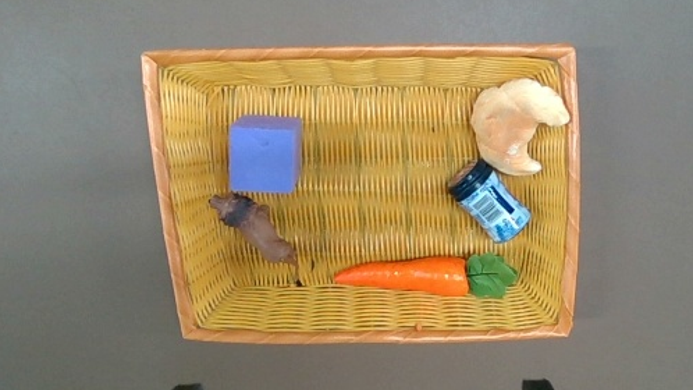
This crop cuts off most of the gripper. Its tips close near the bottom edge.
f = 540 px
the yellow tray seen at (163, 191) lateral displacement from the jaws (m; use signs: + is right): -0.208
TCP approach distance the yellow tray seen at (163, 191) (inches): 13.6
